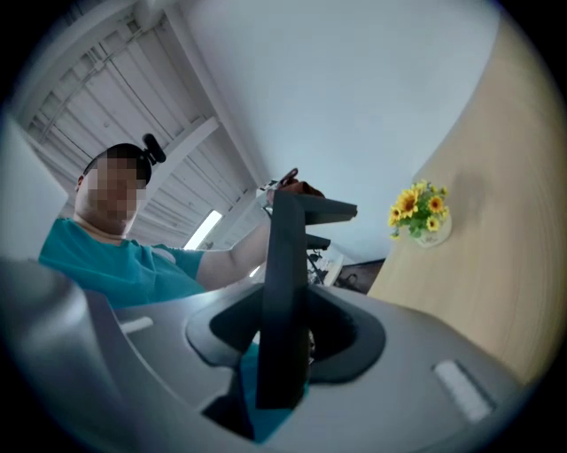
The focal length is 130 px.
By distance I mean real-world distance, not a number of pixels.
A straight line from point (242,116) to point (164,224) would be 1.77 metres long.
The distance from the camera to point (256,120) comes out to 1.06 metres.
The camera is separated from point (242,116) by 1.09 metres.
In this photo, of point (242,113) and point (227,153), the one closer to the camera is point (242,113).
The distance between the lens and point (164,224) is 1.54 metres.
